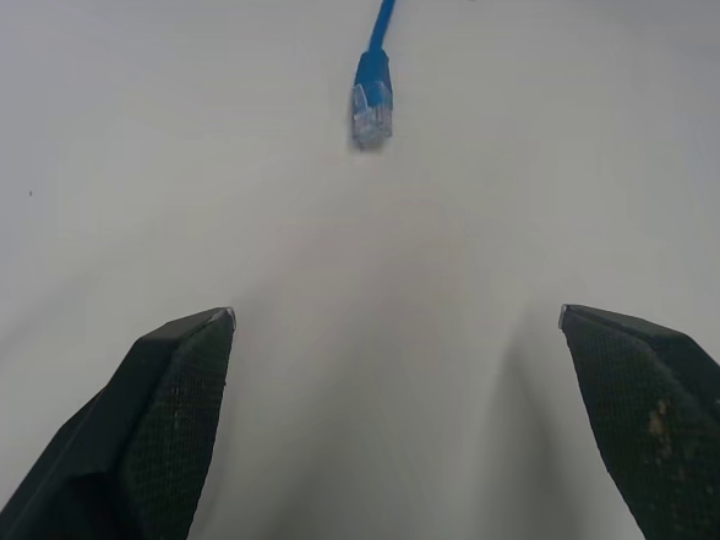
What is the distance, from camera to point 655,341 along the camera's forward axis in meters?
0.07

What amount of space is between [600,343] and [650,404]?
17mm

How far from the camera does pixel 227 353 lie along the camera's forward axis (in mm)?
94

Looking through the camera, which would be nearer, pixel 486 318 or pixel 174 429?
pixel 174 429

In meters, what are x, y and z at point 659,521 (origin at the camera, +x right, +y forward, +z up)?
(0.043, 0.068, -0.036)

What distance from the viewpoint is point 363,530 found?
0.10m

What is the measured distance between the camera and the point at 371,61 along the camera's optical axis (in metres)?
0.16

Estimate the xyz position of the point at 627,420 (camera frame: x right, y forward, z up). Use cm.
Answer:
(4.3, 7.6, -2.4)

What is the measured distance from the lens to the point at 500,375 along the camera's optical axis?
0.12 metres

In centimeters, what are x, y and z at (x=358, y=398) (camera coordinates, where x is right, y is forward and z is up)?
(0.0, 11.1, -3.0)

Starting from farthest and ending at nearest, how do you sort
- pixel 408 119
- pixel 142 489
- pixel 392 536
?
pixel 408 119 → pixel 392 536 → pixel 142 489

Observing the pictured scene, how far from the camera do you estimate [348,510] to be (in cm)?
9.8

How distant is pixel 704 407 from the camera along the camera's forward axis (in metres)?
0.06

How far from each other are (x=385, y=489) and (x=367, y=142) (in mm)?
101

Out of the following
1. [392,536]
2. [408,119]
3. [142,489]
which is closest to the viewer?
[142,489]

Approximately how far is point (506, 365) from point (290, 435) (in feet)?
0.18

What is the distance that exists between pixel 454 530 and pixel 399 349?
41 millimetres

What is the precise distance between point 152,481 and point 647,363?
0.236ft

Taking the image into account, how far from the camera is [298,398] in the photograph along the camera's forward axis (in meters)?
0.11

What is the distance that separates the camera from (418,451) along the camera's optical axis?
107mm

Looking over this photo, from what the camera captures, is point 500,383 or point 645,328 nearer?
point 645,328

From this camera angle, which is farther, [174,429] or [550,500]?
[550,500]
